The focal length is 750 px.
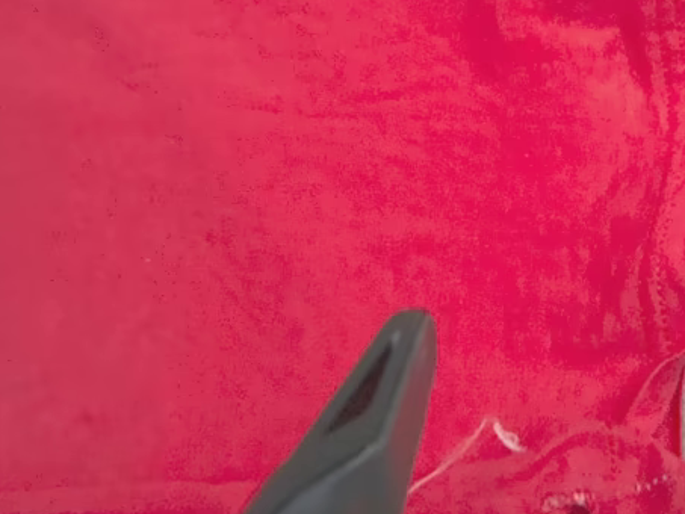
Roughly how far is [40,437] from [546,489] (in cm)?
14.2

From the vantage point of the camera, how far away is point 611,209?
18.2cm

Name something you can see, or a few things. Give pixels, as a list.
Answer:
- loose white thread [507, 437]

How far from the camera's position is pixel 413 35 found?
0.760ft

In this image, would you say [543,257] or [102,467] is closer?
[543,257]

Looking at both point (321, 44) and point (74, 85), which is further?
point (74, 85)

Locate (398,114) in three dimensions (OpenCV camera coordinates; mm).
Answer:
(16, -42, 221)

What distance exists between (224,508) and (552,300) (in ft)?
0.314

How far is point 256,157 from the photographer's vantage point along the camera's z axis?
0.233m

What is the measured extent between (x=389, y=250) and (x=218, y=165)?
63 millimetres

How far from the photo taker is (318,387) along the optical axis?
198mm

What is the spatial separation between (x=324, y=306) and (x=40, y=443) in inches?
3.44

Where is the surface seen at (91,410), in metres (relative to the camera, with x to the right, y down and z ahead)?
(-0.066, 0.042, 0.226)

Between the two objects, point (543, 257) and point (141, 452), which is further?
point (141, 452)

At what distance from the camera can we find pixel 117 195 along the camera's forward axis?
24.8 centimetres

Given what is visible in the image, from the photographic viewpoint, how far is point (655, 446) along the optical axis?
0.154 meters

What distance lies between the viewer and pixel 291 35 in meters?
0.248

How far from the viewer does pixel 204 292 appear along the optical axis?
22.3 centimetres
